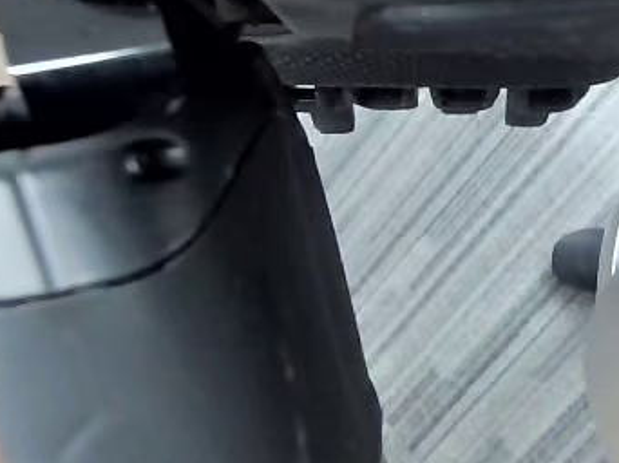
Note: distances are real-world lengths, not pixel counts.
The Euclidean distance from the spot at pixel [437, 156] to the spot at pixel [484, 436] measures 33.1 cm.
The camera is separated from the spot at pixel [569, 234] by 56.2 cm.
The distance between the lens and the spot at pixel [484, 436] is 60.3 cm.
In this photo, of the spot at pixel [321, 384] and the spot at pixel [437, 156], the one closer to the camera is the spot at pixel [321, 384].
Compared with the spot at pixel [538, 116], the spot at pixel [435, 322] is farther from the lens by 53.8 cm.
